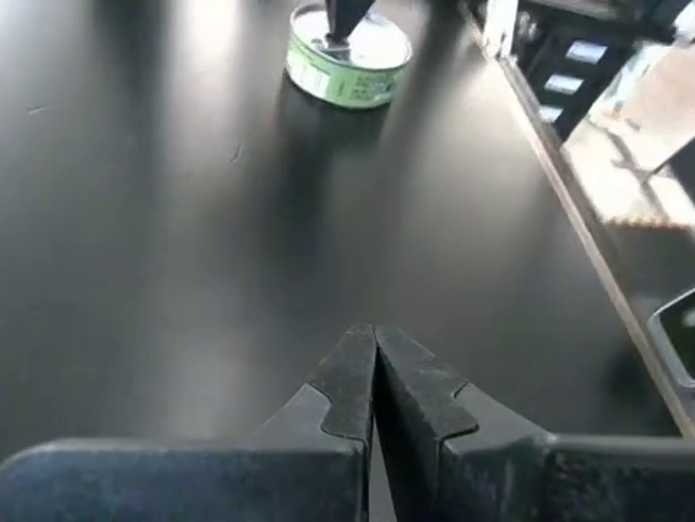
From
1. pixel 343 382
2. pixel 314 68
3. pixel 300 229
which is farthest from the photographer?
pixel 314 68

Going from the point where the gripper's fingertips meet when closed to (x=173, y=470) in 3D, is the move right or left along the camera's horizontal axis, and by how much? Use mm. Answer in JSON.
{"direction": "left", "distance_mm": 19}

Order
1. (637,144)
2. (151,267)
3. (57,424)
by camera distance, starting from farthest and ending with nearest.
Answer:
(637,144), (151,267), (57,424)

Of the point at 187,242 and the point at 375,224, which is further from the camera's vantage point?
the point at 375,224

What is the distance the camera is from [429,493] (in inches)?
2.58

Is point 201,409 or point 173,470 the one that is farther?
point 201,409

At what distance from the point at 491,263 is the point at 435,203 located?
0.049 metres

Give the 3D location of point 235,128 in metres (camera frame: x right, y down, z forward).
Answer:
(-0.068, -0.080, 0.280)

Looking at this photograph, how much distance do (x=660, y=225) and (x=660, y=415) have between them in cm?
185.5

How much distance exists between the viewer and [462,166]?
1.037ft

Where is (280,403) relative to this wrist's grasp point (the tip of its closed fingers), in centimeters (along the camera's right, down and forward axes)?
(-3.4, 3.7, 7.6)

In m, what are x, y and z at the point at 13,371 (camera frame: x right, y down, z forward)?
(-0.122, 0.041, 0.166)

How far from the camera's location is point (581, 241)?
0.300 metres

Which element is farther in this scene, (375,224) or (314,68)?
(314,68)

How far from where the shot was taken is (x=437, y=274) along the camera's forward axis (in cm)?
25.1

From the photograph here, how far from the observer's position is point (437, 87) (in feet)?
1.219

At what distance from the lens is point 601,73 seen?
57.8 centimetres

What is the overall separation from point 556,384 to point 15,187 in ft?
0.899

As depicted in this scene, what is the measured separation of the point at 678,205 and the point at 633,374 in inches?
81.05

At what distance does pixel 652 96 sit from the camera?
2.506m

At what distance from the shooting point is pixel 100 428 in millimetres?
163

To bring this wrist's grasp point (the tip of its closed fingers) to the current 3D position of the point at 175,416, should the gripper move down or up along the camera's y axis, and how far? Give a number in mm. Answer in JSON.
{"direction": "down", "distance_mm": 38}

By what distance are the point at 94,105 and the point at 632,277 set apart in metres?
0.333

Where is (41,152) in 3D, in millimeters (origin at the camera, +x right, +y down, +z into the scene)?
(-155, -55, 231)

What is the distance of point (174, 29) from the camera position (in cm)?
32.9

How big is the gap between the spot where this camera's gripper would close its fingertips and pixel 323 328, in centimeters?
10.5

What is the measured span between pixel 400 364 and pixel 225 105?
0.835 feet
